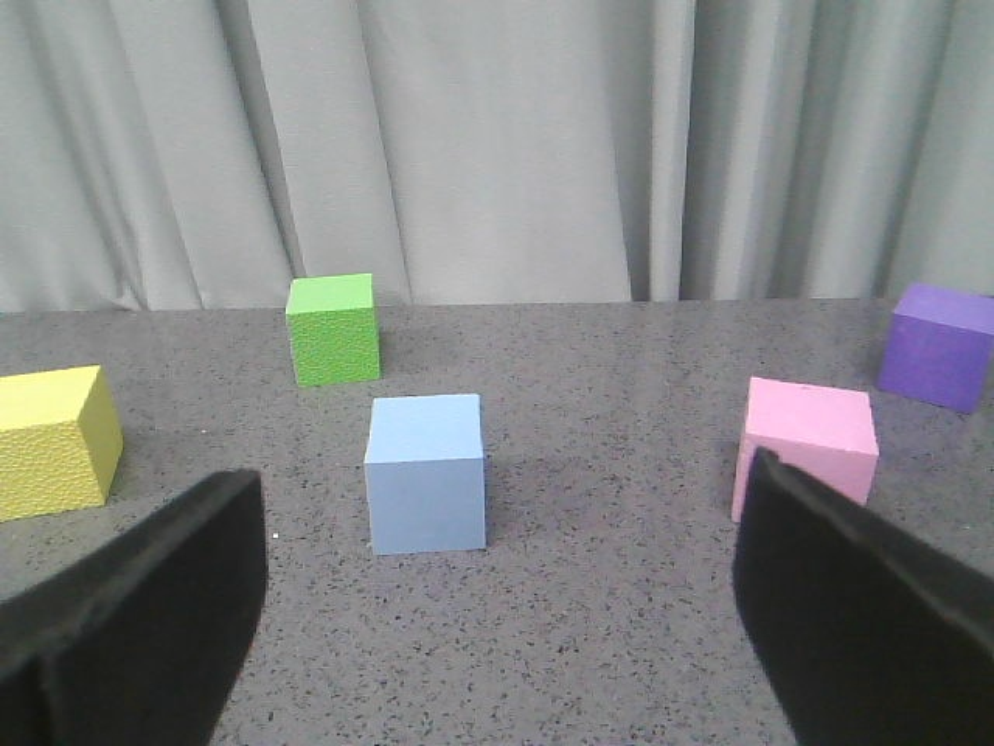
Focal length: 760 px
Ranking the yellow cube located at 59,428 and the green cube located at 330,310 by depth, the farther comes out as the green cube.
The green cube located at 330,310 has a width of 0.06 m.
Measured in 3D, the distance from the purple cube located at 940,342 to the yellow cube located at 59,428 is 0.53 m.
